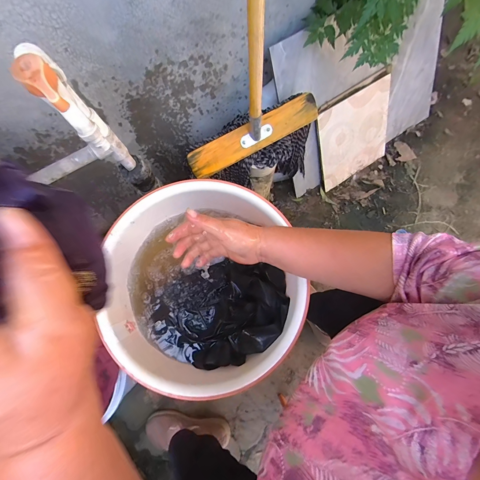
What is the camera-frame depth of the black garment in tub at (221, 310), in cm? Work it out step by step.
Edges: (149, 314), (287, 314)
Actual span across the view ≈ 25.8 cm
Span in pixels = 287 − 149 = 138 px
Focal length ≈ 250 px
Depth = focal length × actual span / span in pixels = 250 × 25.8 / 138 = 46.7 cm
